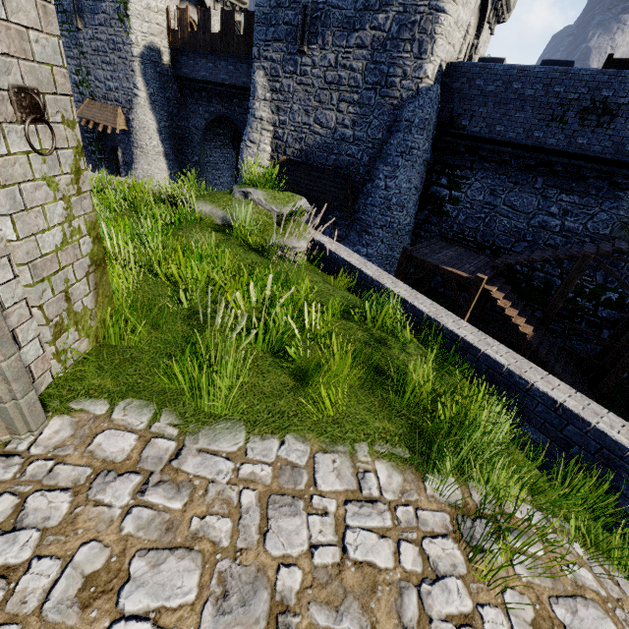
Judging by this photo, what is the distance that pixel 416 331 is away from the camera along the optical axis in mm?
5785

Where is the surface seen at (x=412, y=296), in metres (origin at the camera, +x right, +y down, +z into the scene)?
(1.87, -0.35, 6.00)

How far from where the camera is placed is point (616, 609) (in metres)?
2.22

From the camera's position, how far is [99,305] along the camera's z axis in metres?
3.38

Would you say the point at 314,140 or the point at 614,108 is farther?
the point at 314,140

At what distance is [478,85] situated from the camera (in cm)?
1341

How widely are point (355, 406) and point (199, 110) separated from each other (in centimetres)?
2797

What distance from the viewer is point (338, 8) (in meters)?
13.9

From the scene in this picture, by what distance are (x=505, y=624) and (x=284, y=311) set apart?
3.81 m

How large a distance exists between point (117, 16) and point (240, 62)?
8.69 meters

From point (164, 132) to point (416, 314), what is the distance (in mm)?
26623

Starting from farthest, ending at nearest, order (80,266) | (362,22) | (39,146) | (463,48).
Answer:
(463,48), (362,22), (80,266), (39,146)

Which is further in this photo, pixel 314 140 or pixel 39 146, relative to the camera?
pixel 314 140

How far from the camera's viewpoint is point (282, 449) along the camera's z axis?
2.78m

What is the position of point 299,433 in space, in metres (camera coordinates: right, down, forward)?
(-0.14, 1.12, 2.94)

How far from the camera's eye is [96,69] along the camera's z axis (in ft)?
76.7

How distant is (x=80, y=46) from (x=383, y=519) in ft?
115

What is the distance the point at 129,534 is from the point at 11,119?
2.88m

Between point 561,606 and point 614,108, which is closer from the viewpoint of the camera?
point 561,606

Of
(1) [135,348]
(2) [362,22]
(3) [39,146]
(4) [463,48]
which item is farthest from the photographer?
(4) [463,48]

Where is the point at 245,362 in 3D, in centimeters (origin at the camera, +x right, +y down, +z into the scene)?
(-80, 55, 362)

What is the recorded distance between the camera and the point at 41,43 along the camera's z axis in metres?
2.26

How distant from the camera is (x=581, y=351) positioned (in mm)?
14273
